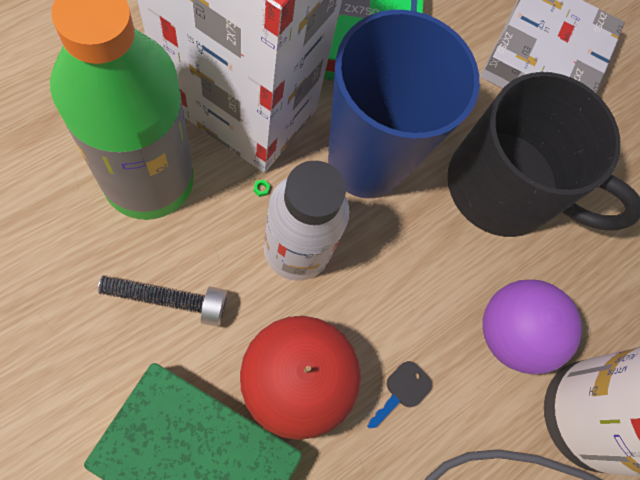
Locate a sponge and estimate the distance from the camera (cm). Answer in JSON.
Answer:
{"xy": [186, 438], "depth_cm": 32.9}

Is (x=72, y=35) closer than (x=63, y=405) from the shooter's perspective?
Yes

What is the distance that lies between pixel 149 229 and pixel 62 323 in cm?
7.6

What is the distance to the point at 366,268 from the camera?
0.40m

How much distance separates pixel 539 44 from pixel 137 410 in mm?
361

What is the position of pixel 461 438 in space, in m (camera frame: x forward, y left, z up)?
(0.375, -0.086, -0.121)

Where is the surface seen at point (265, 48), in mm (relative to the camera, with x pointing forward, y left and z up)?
(286, 25, 89)

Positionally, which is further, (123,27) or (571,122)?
(571,122)

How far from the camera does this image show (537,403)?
38.8cm

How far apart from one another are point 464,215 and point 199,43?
0.681 ft

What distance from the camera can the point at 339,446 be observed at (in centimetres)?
36.5

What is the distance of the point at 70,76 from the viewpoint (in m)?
0.27

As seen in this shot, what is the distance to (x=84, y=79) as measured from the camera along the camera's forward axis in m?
0.26

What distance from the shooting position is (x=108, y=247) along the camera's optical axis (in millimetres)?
384

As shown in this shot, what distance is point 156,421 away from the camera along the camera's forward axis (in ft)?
1.08

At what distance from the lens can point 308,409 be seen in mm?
313

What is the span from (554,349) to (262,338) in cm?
16.4

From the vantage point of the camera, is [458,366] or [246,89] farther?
[458,366]
